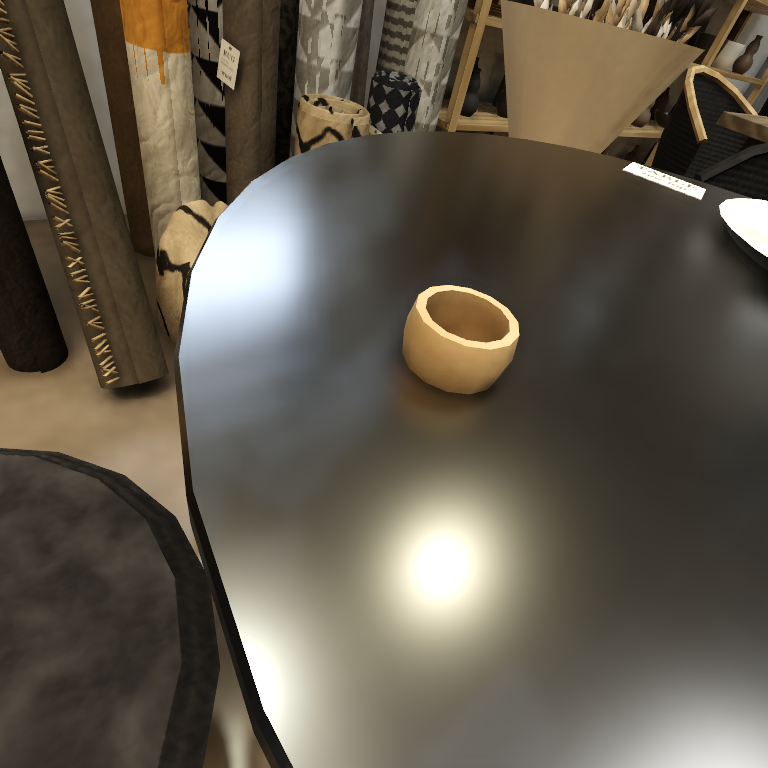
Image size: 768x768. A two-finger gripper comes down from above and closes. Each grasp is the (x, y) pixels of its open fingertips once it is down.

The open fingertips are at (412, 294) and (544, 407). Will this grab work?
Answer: Yes

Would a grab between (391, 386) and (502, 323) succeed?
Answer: Yes

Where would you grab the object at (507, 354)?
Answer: [[383, 323], [531, 380]]

